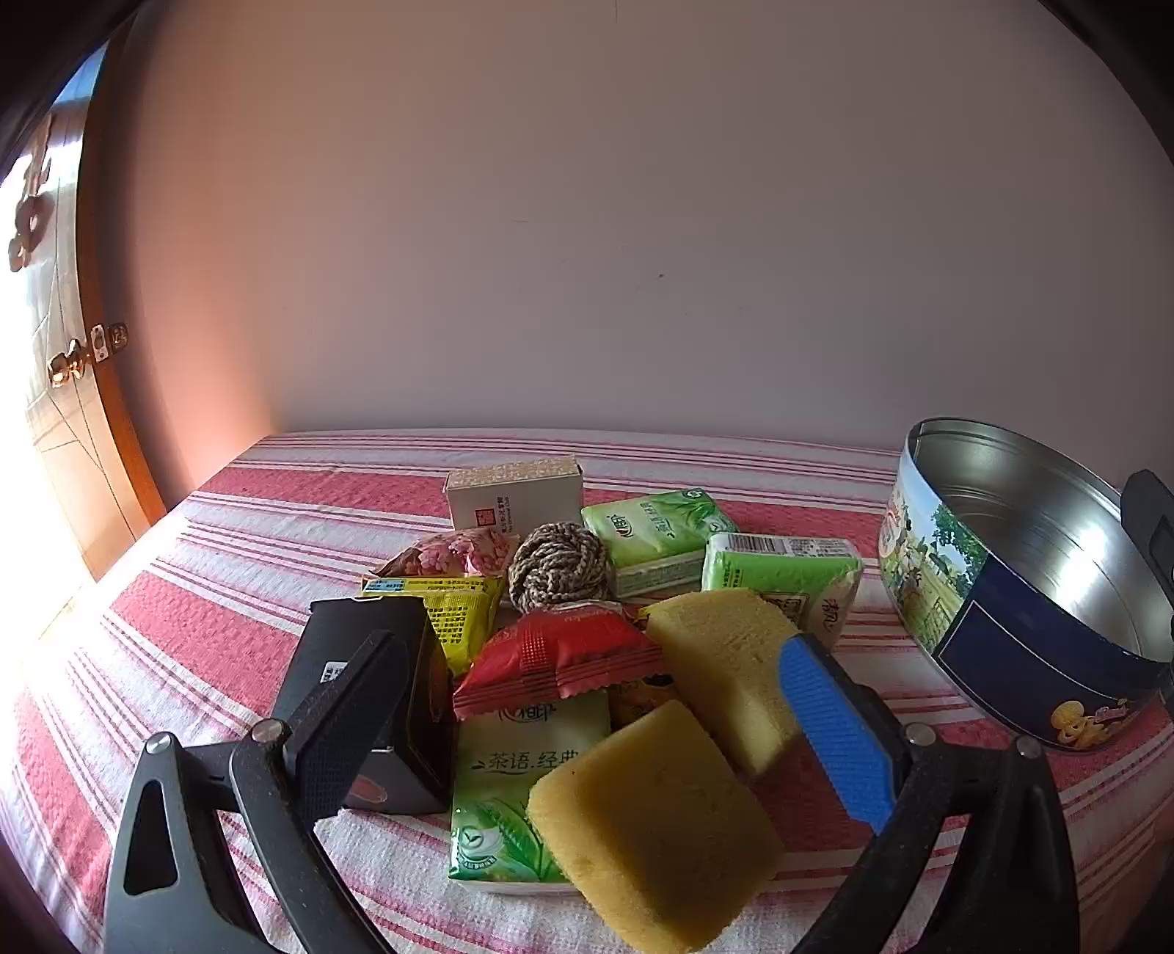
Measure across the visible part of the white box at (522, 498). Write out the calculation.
Actual size ~ 7.8 cm
Edges: (448, 509), (582, 490)
Size in the image = sqrt((582 - 448)**2 + (509 - 490)**2) = 135 px
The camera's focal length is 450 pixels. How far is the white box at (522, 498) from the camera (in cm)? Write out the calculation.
Distance from the camera = focal length * actual size / size in the image = 450 * 7.8 / 135 = 26.0 cm
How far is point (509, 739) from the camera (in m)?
0.13
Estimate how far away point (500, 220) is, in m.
0.32
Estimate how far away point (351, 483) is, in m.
0.34
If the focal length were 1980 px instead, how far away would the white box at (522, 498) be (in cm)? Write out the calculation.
Distance from the camera = focal length * actual size / size in the image = 1980 * 7.8 / 135 = 114.4 cm
